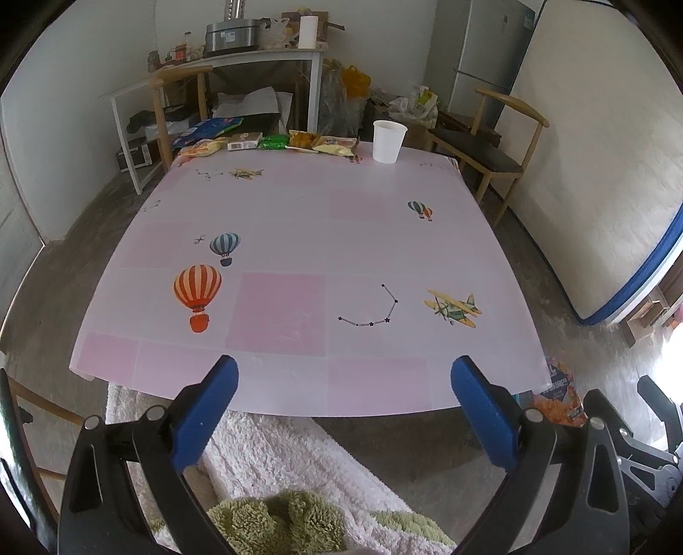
**Tell me how far into the scene pixel x=473, y=479 sits, measured from the camera.
A) 0.275 metres
B) 0.493 metres**
B

**Tell me how far into the scene the white paper cup at x=387, y=141 sits, measured from the camera.
A) 0.239 metres
B) 1.700 metres
C) 0.460 metres
D) 0.884 metres**
C

**Tell me how far into the scene pixel x=417, y=220 sits, measured from the camera.
A) 0.731 metres
B) 0.373 metres**
B

**Tell me how far into the scene pixel x=439, y=243 sits, measured from the camera.
A) 0.706 metres
B) 0.083 metres
C) 0.169 metres
D) 0.346 metres**
D

**Tell me how far into the scene pixel x=279, y=313 sits, measured from the camera.
A) 0.401 metres
B) 0.157 metres
C) 0.099 metres
D) 0.251 metres**
D

**Tell me how far into the scene pixel x=357, y=123 sits, measured from the camera.
A) 3.530 metres
B) 2.365 metres
C) 1.584 metres**
C

**Checking: how far is pixel x=277, y=248 from my camera right now?
A) 0.188 metres
B) 0.309 metres**
B

**Determine the distance from pixel x=439, y=243 to the white paper cup at x=387, y=141.
A) 0.259 metres
B) 0.142 metres
C) 0.474 metres**
A

